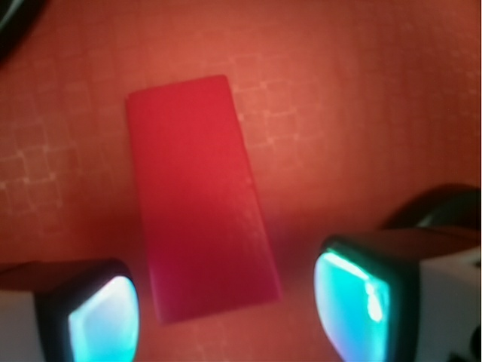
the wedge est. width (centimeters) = 2.8
